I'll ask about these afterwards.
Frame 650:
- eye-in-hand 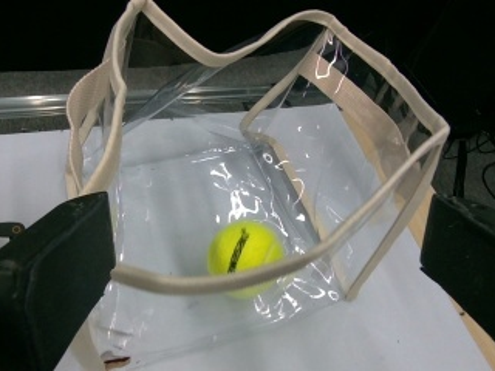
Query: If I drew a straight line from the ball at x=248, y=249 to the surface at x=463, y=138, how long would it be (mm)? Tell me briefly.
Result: 1594 millimeters or so.
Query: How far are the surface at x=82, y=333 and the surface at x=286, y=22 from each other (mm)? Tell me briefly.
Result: Approximately 269 millimeters.
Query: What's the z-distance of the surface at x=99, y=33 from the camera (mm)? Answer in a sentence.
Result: The depth is 1042 millimeters.
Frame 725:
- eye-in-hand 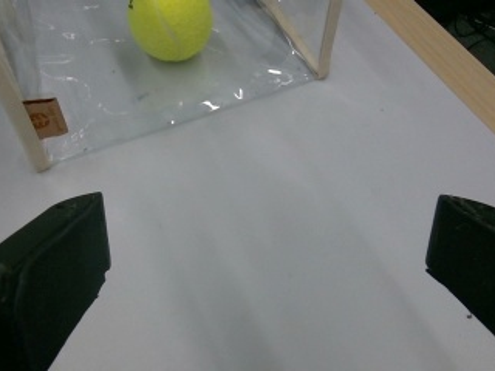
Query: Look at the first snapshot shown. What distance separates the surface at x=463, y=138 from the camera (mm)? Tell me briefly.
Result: Approximately 1525 millimeters.
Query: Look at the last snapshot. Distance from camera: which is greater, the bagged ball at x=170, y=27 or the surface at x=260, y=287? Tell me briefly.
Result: the bagged ball at x=170, y=27
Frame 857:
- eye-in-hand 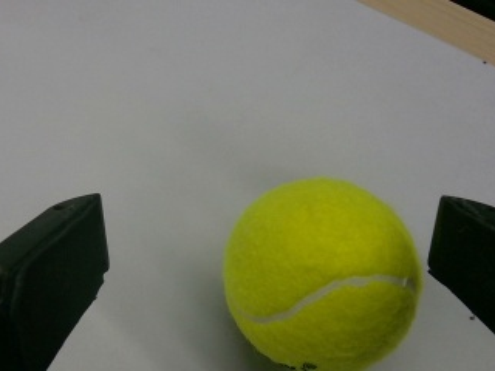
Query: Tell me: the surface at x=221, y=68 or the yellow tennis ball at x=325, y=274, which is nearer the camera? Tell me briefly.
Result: Looks like the yellow tennis ball at x=325, y=274.
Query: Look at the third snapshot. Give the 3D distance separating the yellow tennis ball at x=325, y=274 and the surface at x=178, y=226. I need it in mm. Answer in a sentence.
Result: I get 85 millimeters.
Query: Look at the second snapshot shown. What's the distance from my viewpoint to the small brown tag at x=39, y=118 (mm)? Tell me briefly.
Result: 194 millimeters.
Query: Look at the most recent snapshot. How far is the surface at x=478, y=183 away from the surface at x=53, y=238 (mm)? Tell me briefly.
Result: 203 millimeters or so.
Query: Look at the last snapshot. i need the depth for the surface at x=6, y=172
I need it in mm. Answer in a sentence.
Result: I'd say 162 millimeters.
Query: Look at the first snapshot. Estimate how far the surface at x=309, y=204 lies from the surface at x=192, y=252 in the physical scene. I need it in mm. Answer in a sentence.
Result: That's roughly 148 millimeters.
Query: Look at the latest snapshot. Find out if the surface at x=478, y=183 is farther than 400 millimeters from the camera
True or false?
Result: False
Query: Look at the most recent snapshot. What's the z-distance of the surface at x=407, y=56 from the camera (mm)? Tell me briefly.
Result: Approximately 227 millimeters.
